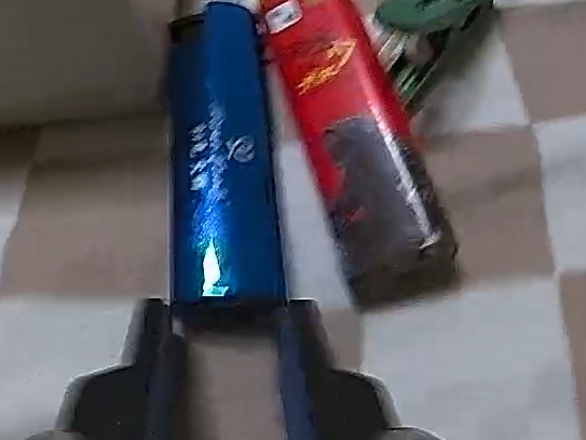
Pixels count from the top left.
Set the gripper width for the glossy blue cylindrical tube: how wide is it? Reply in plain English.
Something like 21 mm.
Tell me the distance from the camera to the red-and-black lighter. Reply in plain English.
Approximately 130 mm.
